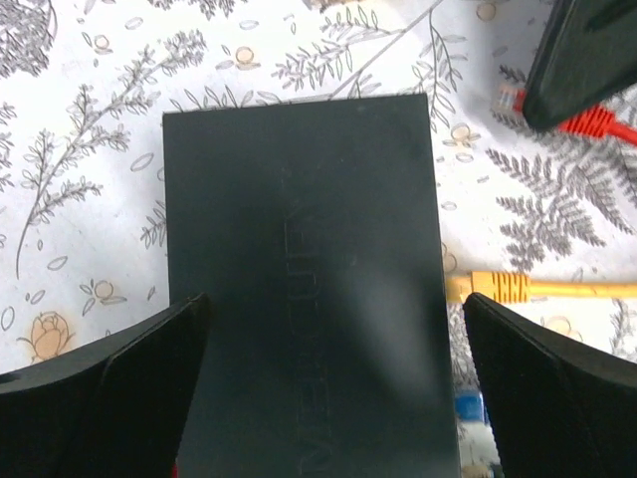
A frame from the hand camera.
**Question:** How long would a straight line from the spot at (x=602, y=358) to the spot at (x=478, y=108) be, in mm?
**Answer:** 126 mm

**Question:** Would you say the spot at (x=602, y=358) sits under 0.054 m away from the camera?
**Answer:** No

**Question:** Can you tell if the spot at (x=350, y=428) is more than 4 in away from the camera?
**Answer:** Yes

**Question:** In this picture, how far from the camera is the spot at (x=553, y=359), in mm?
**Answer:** 84 mm

